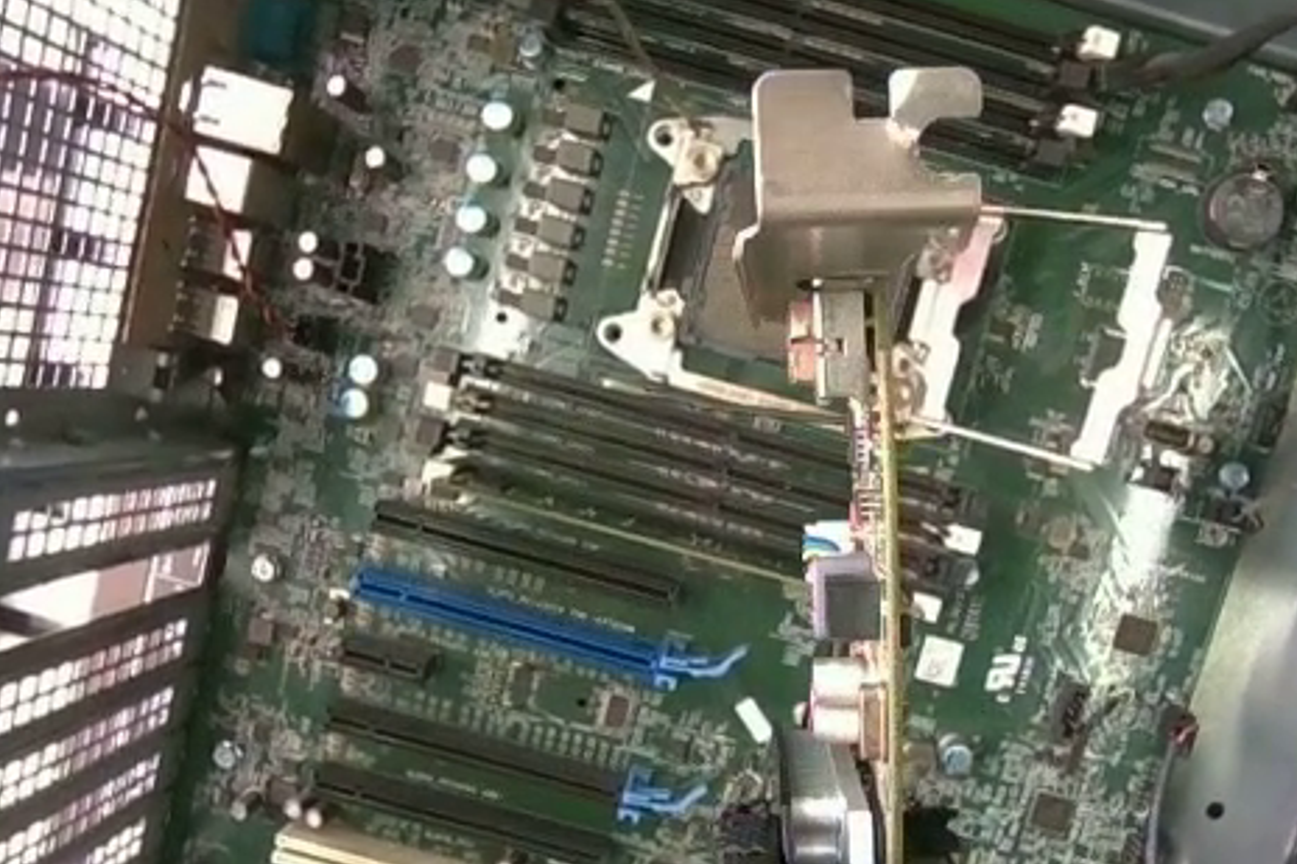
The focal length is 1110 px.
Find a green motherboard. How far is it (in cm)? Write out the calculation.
Location: (454, 440)
Edge pixels: (263, 359), (1224, 582)
Apparent span = √((1224 − 263)² + (582 − 359)²) = 987 px
Real span ≈ 27.8 cm
Distance = focal length × real span / apparent span = 1110 × 27.8 / 987 = 31.3 cm
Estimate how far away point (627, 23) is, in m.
0.298
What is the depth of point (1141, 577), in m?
0.318
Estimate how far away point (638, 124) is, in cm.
30.3
